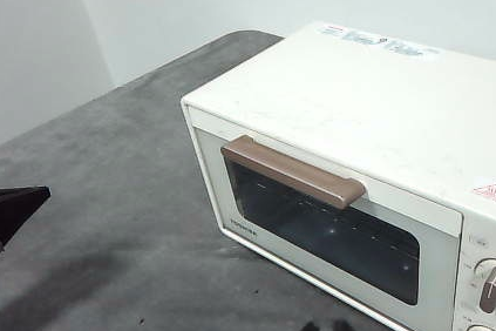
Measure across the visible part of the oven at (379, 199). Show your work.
Physical size ≈ 27.0 cm
Endpoints: (327, 292), (462, 54)
Size in pixels = √((462 − 327)² + (292 − 54)²) = 274 px
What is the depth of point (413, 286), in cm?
44.4
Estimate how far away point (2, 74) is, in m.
1.38
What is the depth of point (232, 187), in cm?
55.8
